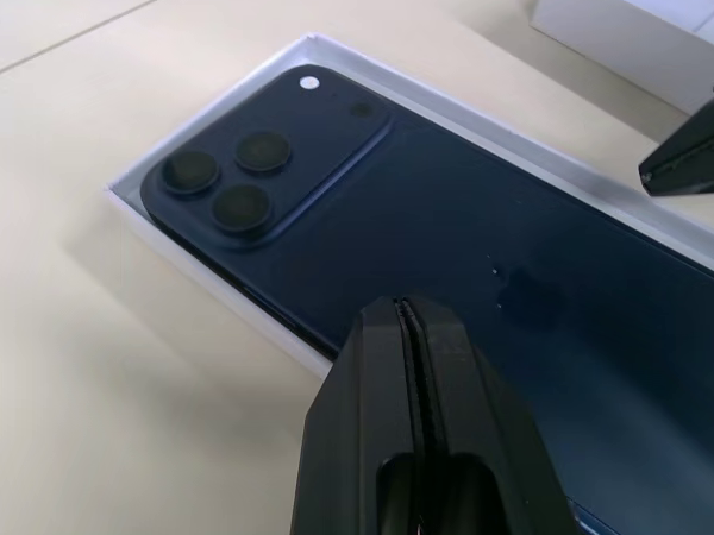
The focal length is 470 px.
Question: The surface at 80,302 and the surface at 161,372: distance? Measure in millimetres. Number only.
Answer: 35

Question: The surface at 99,332 and the surface at 517,439: distance? Measure in millimetres. Number only.
Answer: 114

Question: The surface at 317,37 and the surface at 221,377: distance? Measure in millimetres. Number only.
Answer: 120

Question: Work out which of the surface at 161,372 and the surface at 517,439 is closer to the camera.
Answer: surface at 517,439

